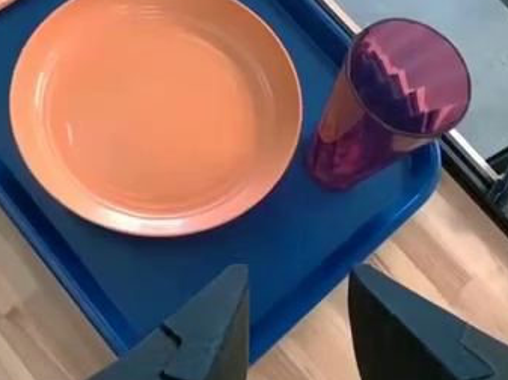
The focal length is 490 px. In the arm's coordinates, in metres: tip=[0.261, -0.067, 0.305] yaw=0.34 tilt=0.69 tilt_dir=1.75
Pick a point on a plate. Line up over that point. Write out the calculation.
Plate: at (156, 94)
Where the gripper would land: (221, 342)
Offset right in the picture ~ -0.068 m
Offset up in the picture ~ 0.221 m
Picture right, in the arm's axes = (cos(yaw), sin(yaw)) = (cos(0.34), sin(0.34)) = (0.943, 0.333)
Picture up, in the arm's axes = (-sin(yaw), cos(yaw)) = (-0.333, 0.943)
Move = offset right * picture right + offset up * picture up = -0.068 * (0.943, 0.333) + 0.221 * (-0.333, 0.943) = (-0.138, 0.186) m
Target = tip + move = (0.261, -0.067) + (-0.138, 0.186) = (0.123, 0.119) m
Length of the move = sqrt((-0.138)**2 + 0.186**2) = 0.232 m
Lined up before moving (within 0.02 m)? 0.232 >= 0.02, so no
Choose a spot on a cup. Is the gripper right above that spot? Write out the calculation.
Cup: at (397, 103)
Where the gripper would land: (221, 342)
Offset right in the picture ~ 0.103 m
Offset up in the picture ~ 0.146 m
Picture right, in the arm's axes = (cos(yaw), sin(yaw)) = (cos(0.34), sin(0.34)) = (0.943, 0.333)
Picture up, in the arm's axes = (-sin(yaw), cos(yaw)) = (-0.333, 0.943)
Move = offset right * picture right + offset up * picture up = 0.103 * (0.943, 0.333) + 0.146 * (-0.333, 0.943) = (0.049, 0.172) m
Target = tip + move = (0.261, -0.067) + (0.049, 0.172) = (0.310, 0.105) m
Length of the move = sqrt(0.049**2 + 0.172**2) = 0.179 m
Lined up (within 0.02 m)? 0.179 >= 0.02, so no
